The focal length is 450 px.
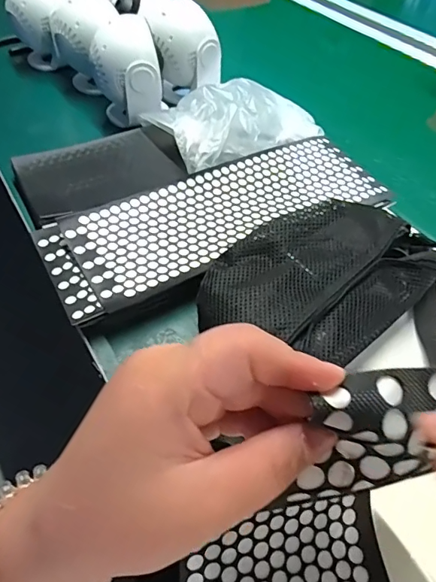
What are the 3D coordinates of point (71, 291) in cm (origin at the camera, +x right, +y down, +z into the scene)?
(-13.8, 0.0, 42.3)

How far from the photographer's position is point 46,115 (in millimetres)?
684

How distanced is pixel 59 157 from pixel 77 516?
1.623ft

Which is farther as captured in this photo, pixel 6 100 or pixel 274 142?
pixel 6 100

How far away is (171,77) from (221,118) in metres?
0.182

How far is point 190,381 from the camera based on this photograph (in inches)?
5.54

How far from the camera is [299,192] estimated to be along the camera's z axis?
530mm

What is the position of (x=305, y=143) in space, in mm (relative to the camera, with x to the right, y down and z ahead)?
(113, -190, 579)

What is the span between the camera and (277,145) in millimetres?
567

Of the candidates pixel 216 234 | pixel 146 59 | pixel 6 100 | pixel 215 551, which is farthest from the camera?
pixel 6 100

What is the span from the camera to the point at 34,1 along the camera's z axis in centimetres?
69.4

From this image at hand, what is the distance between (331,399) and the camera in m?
0.153

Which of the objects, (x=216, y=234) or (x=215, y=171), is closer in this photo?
(x=216, y=234)

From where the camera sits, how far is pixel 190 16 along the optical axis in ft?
2.081

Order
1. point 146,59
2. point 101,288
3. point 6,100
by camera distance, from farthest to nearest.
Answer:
point 6,100, point 146,59, point 101,288

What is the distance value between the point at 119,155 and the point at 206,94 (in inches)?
5.24

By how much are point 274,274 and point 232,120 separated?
9.34 inches

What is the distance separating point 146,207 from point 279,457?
1.256 ft

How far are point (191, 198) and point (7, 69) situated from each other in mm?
497

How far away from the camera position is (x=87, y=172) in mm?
545

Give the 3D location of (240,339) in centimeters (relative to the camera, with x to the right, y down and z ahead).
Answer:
(0.8, 1.6, 14.8)

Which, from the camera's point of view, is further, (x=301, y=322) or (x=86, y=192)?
(x=86, y=192)

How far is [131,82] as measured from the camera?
59.4 cm
